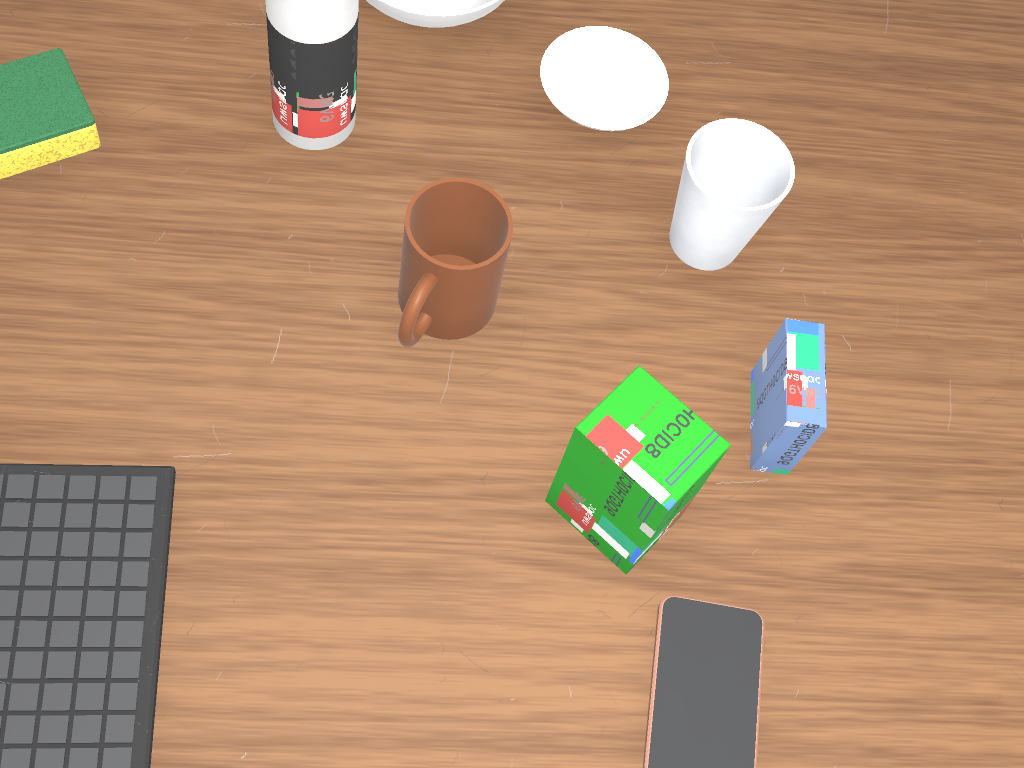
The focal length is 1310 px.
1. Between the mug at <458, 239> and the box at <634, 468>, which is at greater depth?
the mug
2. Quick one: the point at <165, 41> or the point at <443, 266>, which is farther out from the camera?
the point at <165, 41>
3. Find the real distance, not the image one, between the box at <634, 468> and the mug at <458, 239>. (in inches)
10.0 inches
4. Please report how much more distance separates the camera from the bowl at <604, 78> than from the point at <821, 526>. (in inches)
5.7 inches
